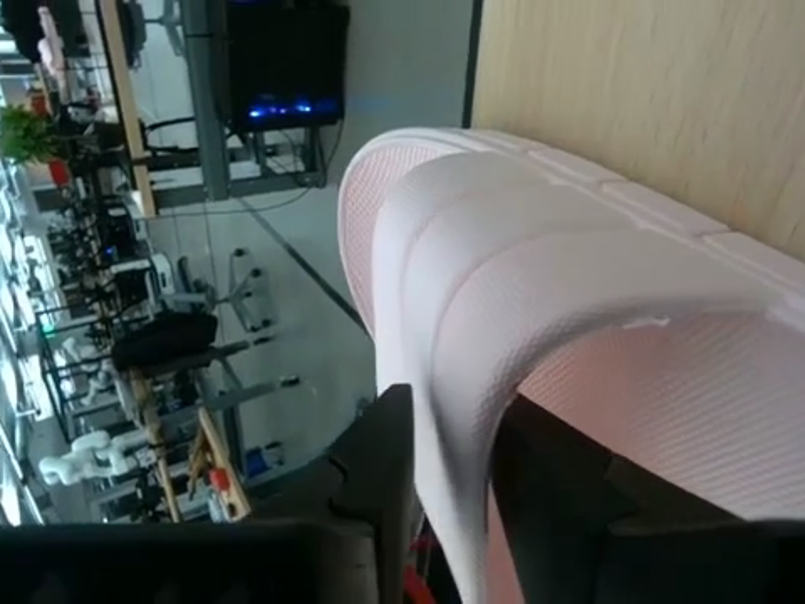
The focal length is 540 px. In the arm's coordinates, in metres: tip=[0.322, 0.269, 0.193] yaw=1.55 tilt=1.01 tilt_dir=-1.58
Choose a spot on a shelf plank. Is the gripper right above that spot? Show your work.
Shelf plank: at (691, 101)
Where the gripper would land: (622, 340)
Gap right in the picture ~ 0.009 m
Gap up in the picture ~ 0.057 m
Picture right, in the arm's axes = (cos(yaw), sin(yaw)) = (cos(1.55), sin(1.55)) = (0.021, 1.000)
Picture up, in the arm's axes = (-sin(yaw), cos(yaw)) = (-1.000, 0.021)
Move = gap right * picture right + gap up * picture up = 0.009 * (0.021, 1.000) + 0.057 * (-1.000, 0.021) = (-0.057, 0.010) m
New position = tip + move = (0.322, 0.269) + (-0.057, 0.010) = (0.265, 0.279) m
Length of the move = sqrt((-0.057)**2 + 0.010**2) = 0.058 m
Lined up (within 0.02 m)? 0.058 >= 0.02, so no
